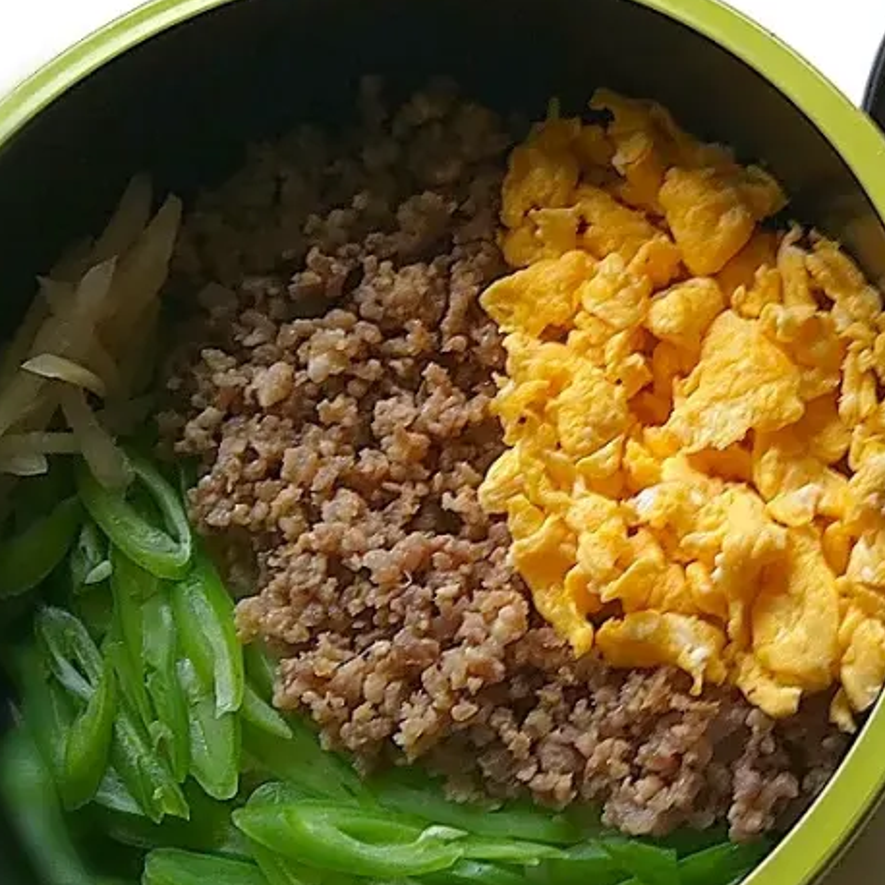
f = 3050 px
Please report the distance between the lens and the scrambled egg. Measure in inches. Answer in JSON.
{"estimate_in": 13.6}
